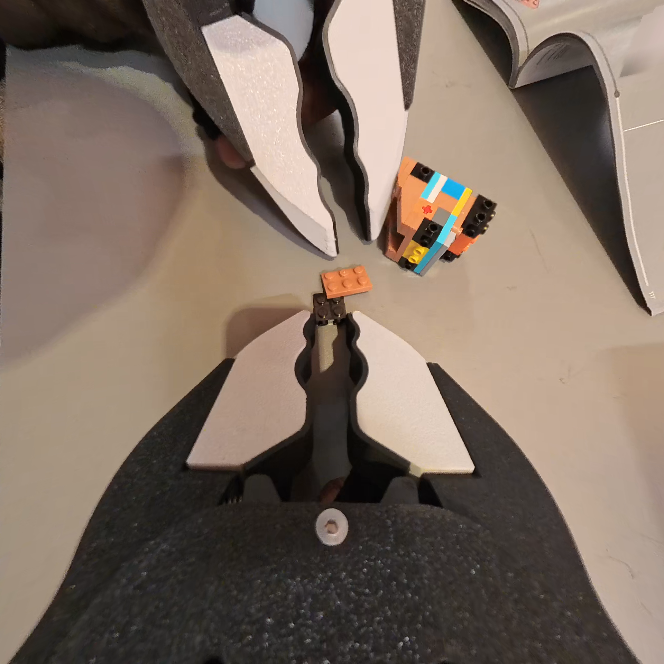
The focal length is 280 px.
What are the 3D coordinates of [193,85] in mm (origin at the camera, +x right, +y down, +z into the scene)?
(-48, -86, 97)

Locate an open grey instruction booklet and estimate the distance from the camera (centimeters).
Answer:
(610, 108), 14.1 centimeters

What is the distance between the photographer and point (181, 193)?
16.1 cm

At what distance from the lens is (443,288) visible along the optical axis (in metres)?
0.155

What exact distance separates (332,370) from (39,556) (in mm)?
151

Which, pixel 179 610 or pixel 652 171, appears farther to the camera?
pixel 652 171

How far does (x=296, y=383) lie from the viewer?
0.086 meters

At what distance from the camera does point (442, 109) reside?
0.180 metres

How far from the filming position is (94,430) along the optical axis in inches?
5.23

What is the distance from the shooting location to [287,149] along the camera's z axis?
11.3 centimetres

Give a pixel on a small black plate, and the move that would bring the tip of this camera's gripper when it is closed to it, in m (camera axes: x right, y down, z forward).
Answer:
[330,308], offset (-0.001, -0.004, 0.000)

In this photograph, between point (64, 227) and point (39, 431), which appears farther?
point (64, 227)

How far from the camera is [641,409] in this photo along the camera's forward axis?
0.144 meters

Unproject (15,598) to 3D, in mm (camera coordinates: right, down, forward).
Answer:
(-134, 113, 118)

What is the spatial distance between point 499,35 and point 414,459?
0.941 ft

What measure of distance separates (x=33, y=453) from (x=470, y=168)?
0.277 metres

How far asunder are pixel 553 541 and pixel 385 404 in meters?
0.042

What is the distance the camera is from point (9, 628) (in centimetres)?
11.6

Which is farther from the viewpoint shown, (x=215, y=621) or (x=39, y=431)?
(x=39, y=431)
